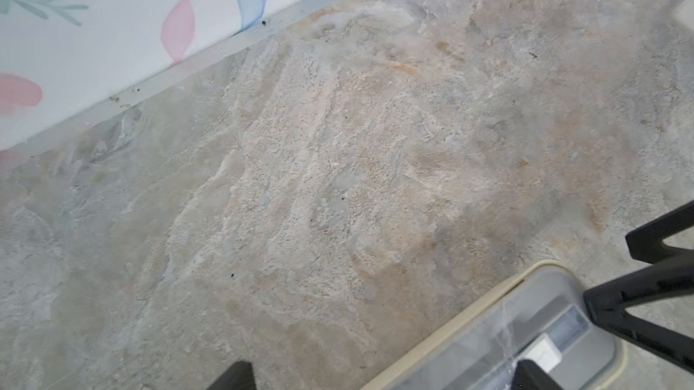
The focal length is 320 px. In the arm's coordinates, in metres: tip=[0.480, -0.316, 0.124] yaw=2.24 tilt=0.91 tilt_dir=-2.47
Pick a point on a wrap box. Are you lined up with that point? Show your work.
Wrap box: pixel (558, 291)
Going straight down, the gripper lands at: (388, 361)
Error right in the picture ≈ 0.080 m
Error up in the picture ≈ 0.029 m
Picture right, in the arm's axes = (cos(yaw), sin(yaw)) = (cos(2.24), sin(2.24)) = (-0.620, 0.784)
Picture up, in the arm's axes = (-sin(yaw), cos(yaw)) = (-0.784, -0.620)
Move = error right × picture right + error up × picture up = 0.080 × (-0.620, 0.784) + 0.029 × (-0.784, -0.620) = (-0.072, 0.045) m
Target = tip + move = (0.480, -0.316) + (-0.072, 0.045) = (0.408, -0.271) m
Distance to move = √((-0.072)² + 0.045²) = 0.085 m
Lined up (within 0.02 m)? 0.085 ≥ 0.02, so no
